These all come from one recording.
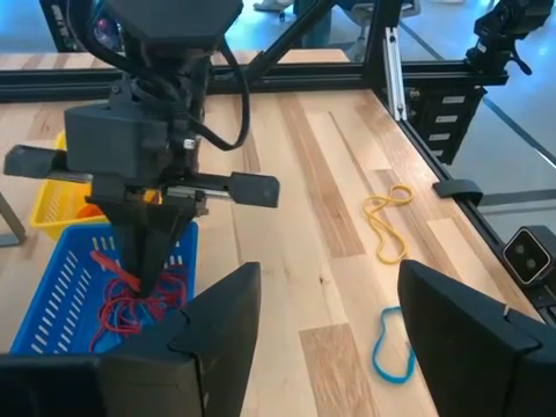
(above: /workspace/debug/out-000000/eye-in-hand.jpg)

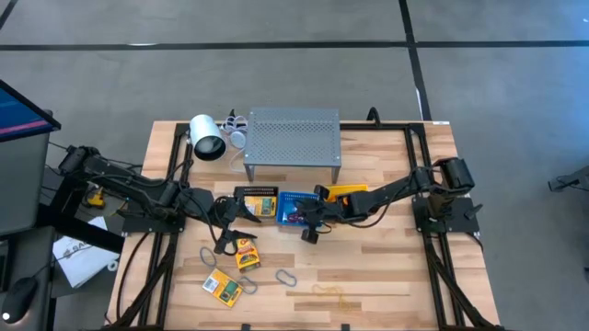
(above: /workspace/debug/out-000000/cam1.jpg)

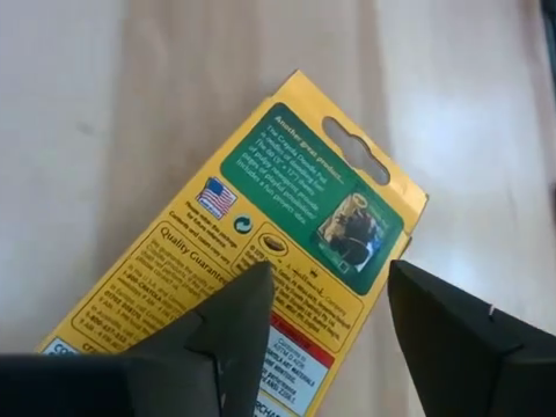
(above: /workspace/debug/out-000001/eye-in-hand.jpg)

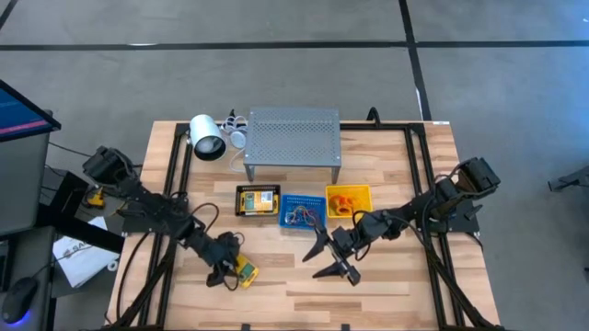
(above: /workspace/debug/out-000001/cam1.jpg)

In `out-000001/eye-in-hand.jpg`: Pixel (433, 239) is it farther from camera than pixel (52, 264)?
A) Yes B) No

A

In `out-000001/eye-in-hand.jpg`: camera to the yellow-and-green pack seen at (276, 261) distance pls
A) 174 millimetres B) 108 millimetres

B

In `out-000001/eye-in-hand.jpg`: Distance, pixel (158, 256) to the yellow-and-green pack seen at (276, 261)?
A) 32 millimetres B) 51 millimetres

A

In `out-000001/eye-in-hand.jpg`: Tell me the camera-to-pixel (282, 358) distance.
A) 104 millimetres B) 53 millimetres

A

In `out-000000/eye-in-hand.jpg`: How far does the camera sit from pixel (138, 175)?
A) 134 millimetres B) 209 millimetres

B

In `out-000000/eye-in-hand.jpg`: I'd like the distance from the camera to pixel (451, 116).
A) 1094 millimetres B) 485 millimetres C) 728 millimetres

C

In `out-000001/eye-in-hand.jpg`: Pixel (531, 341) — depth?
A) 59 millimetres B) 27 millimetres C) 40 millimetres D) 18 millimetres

A

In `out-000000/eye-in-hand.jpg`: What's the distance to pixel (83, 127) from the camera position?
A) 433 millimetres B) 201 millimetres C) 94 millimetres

B

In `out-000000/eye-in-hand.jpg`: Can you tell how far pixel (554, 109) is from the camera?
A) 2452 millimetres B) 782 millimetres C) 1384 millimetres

A

